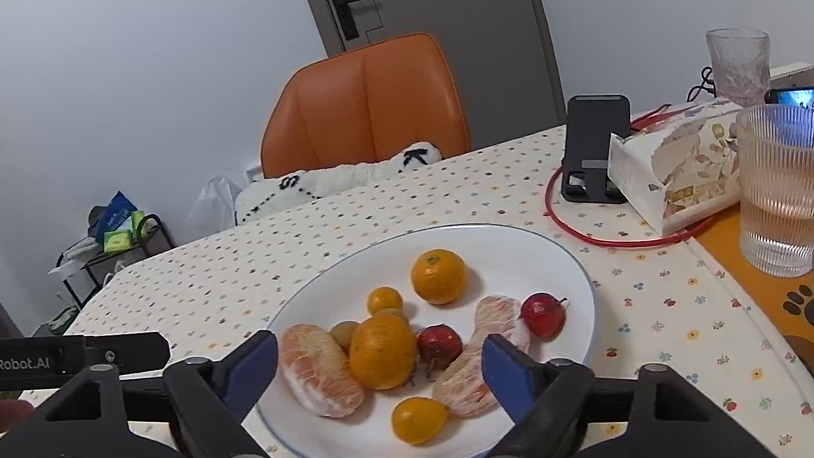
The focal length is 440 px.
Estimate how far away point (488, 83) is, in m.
1.683
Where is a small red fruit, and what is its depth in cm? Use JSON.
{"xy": [543, 314], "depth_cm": 22.6}
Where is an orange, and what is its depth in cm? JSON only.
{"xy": [438, 274], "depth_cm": 29.0}
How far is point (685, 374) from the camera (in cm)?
18.4
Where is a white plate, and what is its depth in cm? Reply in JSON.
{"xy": [510, 261], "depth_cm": 28.9}
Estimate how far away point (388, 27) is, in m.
1.579
